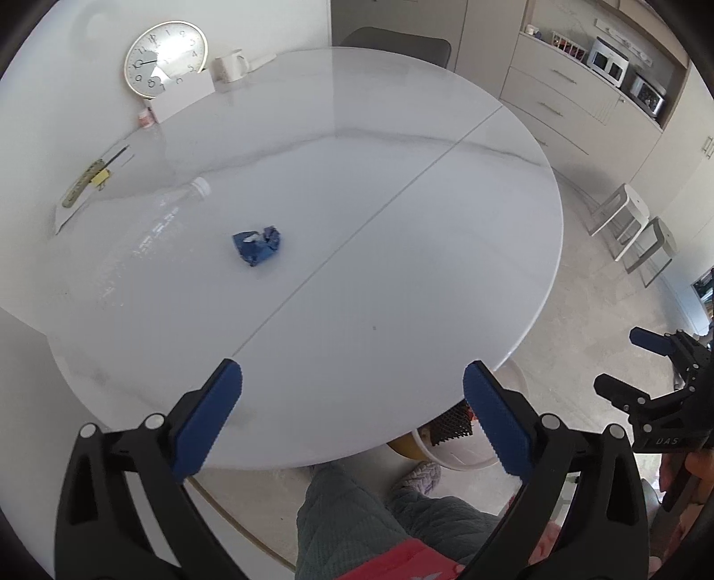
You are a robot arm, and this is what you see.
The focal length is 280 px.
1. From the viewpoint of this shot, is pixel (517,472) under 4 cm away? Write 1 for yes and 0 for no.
0
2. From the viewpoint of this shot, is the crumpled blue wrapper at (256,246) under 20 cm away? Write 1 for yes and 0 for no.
0
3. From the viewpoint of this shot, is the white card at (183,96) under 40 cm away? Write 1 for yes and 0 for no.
0
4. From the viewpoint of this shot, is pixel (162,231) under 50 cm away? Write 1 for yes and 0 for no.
1
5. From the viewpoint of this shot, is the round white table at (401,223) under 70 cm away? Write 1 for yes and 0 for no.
1
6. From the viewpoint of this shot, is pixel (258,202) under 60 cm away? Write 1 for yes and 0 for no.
1
